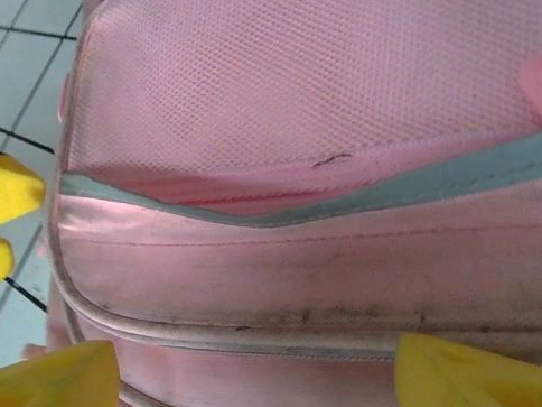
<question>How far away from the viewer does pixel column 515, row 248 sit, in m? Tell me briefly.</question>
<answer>Depth: 0.106 m.</answer>
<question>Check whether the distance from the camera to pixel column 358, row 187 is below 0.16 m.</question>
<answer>yes</answer>
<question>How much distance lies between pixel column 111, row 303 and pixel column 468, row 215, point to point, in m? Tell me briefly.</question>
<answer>Roughly 0.114 m in a straight line.</answer>
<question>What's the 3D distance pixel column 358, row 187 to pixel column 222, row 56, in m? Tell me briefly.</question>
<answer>Best guess: 0.073 m.</answer>
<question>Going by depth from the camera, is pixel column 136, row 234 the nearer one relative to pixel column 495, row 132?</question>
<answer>no</answer>
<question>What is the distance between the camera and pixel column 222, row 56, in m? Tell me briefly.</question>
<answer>0.158 m.</answer>
